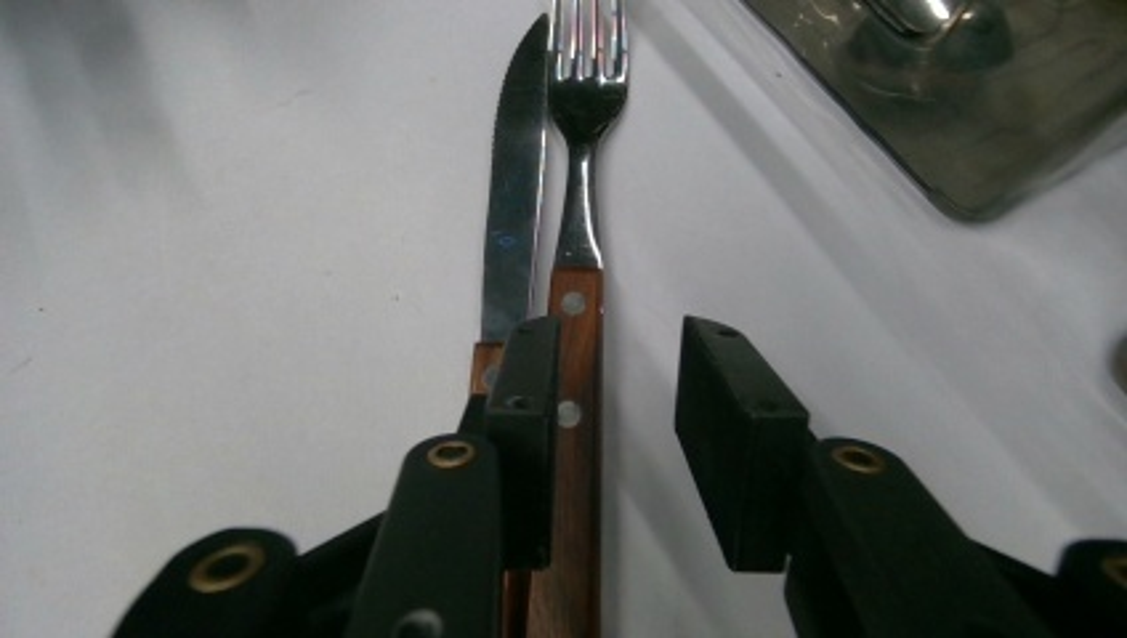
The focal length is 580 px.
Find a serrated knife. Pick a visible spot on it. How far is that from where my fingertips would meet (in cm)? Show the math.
Where the fingertips would meet: at (608, 352), depth ≈ 11.2 cm
Serrated knife: at (511, 200), depth ≈ 15.7 cm
Forward = object depth - fingertip depth = 15.7 - 11.2 = 4.5 cm
Right of the fingertips ≈ -2.3 cm
Down from the fingertips ≈ -3.9 cm
Distance = √(forward² + right² + down²) = √(4.5² + (-2.3)² + (-3.9)²) = 6.4 cm
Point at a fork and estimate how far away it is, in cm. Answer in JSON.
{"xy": [580, 160], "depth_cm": 16.0}
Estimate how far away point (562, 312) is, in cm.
13.0
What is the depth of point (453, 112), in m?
0.17
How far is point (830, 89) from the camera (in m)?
0.16
